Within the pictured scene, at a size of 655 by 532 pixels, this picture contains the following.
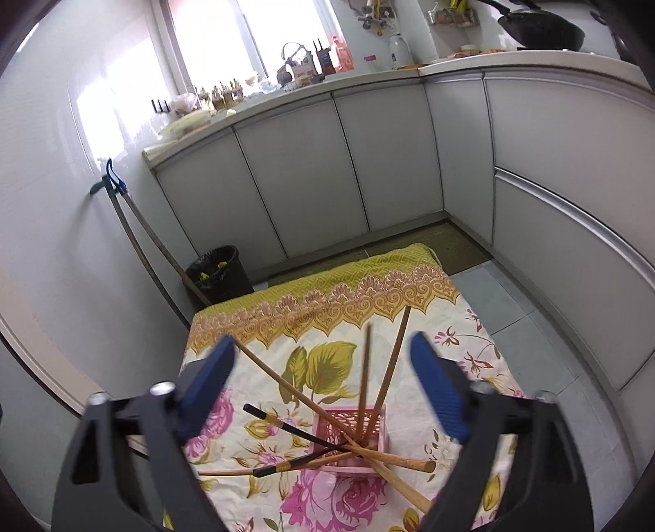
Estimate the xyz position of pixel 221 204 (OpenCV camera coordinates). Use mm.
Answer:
(-431, -281, 988)

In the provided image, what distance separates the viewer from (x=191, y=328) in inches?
22.69

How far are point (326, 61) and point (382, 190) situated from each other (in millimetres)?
910

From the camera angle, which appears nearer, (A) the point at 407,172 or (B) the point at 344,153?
(B) the point at 344,153

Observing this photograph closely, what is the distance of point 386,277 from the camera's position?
1.717 ft

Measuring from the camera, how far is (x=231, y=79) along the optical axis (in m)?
1.15

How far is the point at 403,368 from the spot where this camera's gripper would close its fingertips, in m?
0.29

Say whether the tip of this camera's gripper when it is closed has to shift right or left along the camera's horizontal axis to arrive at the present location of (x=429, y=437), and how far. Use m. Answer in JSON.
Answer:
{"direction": "right", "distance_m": 0.140}

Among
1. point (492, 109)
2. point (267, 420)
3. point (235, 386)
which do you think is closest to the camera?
point (267, 420)

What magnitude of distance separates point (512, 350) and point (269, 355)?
0.69 meters

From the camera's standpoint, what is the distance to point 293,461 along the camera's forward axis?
6.85 inches

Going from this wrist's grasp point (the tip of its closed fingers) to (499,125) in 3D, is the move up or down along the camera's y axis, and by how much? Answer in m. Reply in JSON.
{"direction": "up", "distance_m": 0.470}

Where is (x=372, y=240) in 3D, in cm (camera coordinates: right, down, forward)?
(24.0, -14.3, 119.5)

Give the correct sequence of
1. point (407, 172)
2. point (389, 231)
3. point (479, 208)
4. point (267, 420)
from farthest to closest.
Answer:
point (389, 231), point (407, 172), point (479, 208), point (267, 420)

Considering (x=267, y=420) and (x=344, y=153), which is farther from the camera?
(x=344, y=153)

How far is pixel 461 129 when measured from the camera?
722 mm

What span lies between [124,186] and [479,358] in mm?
884

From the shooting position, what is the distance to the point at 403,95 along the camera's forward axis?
0.82 meters

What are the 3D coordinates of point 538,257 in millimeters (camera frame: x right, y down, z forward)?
(661, -41, 564)

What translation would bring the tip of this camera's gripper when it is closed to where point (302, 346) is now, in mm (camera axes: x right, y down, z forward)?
(-39, 103, 323)

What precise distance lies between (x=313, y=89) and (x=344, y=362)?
36.08 inches

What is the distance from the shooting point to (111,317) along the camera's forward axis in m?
0.50

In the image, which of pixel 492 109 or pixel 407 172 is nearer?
pixel 492 109

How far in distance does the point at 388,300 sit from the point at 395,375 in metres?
0.16

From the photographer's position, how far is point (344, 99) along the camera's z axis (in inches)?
32.14

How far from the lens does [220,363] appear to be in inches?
3.64

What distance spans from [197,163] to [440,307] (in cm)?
99.1
